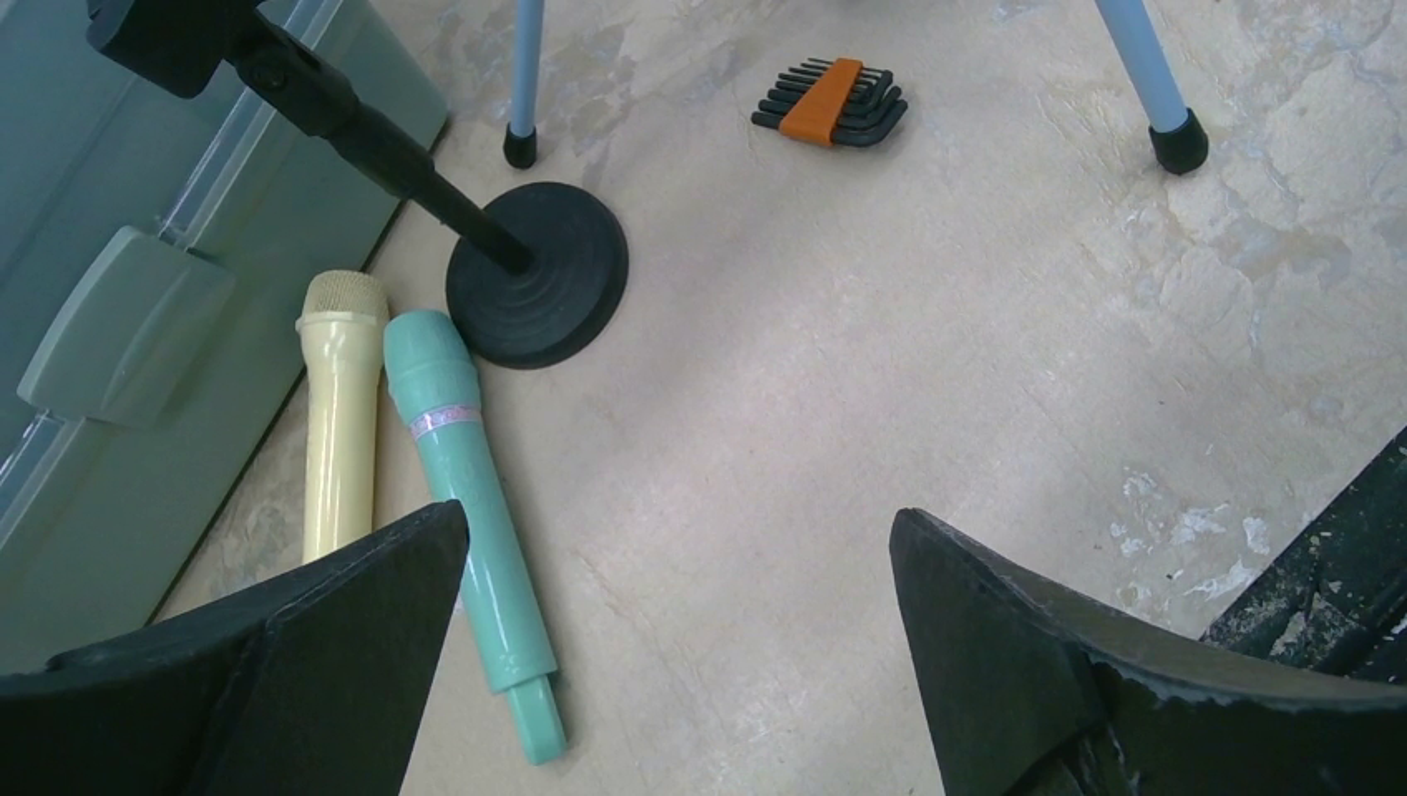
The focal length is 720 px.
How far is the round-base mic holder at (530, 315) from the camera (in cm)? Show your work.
Real size ≈ 10.6 cm
Edge pixels: (480, 354), (595, 199)
Size in pixels = √((595 − 480)² + (354 − 199)²) = 193 px
Depth = focal length × real size / size in pixels = 720 × 10.6 / 193 = 39.5 cm
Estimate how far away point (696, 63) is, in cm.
41.7
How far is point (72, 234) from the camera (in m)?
0.311
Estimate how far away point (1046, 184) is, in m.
0.339
